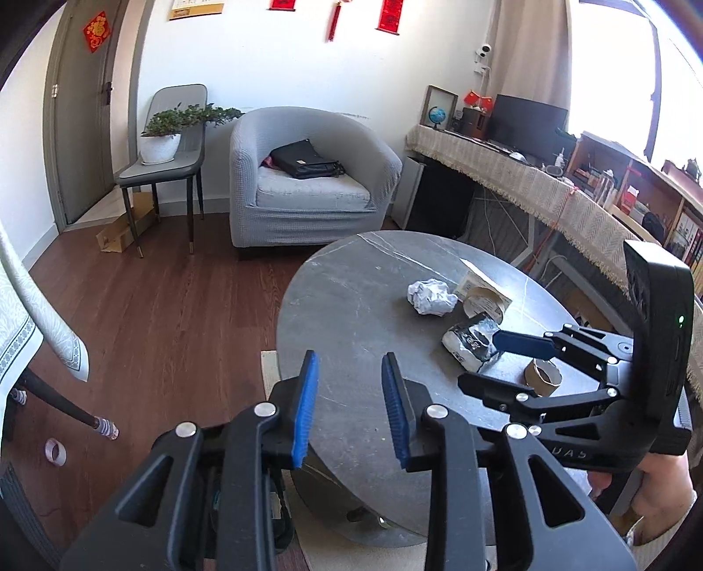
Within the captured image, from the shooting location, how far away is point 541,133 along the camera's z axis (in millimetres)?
999

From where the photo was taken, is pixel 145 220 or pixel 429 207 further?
pixel 429 207

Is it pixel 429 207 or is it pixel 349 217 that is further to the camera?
pixel 429 207

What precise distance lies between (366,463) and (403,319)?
163 mm

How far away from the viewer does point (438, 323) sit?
0.296m

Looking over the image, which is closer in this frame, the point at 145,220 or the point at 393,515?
the point at 393,515

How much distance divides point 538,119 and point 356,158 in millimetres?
1098

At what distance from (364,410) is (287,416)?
0.136m

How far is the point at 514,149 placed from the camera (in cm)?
123.3

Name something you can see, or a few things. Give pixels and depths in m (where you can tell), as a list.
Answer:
- potted plant (167, 136): 0.850 m
- grey armchair (303, 176): 1.106 m
- crumpled white paper ball (431, 297): 0.274 m
- torn paper cup (483, 299): 0.288 m
- round grey marble table (352, 316): 0.280 m
- cardboard tape roll (543, 376)

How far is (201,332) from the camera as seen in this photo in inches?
32.59

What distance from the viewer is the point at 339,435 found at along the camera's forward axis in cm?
17.9

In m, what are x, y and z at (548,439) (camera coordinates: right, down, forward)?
(0.092, 0.068, 0.084)

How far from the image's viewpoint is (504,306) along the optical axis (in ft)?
0.930

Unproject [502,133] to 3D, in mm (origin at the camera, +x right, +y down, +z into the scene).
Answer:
(977, -1000, 1296)

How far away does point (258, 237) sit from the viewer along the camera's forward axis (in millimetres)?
1055

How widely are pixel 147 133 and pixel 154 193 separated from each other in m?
0.481

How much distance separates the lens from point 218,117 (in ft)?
3.278
